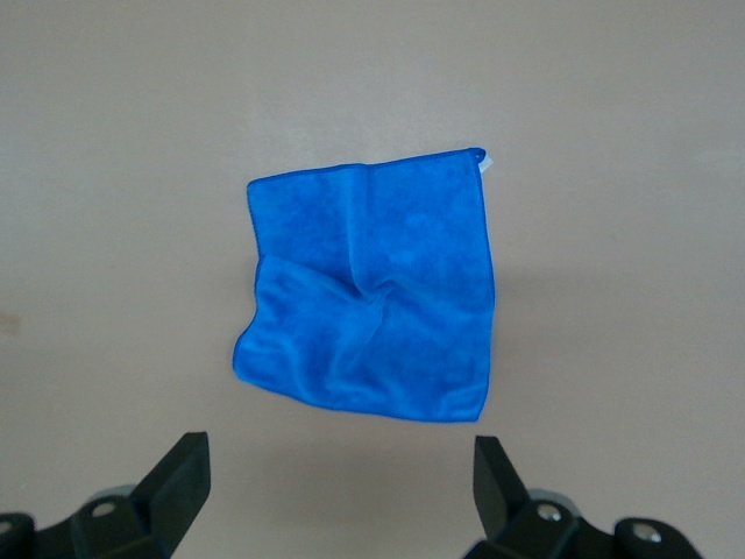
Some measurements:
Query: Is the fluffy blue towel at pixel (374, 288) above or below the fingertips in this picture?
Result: above
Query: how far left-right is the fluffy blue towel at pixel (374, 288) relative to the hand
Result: right by 1.2 centimetres
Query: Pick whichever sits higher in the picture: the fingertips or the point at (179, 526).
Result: the fingertips
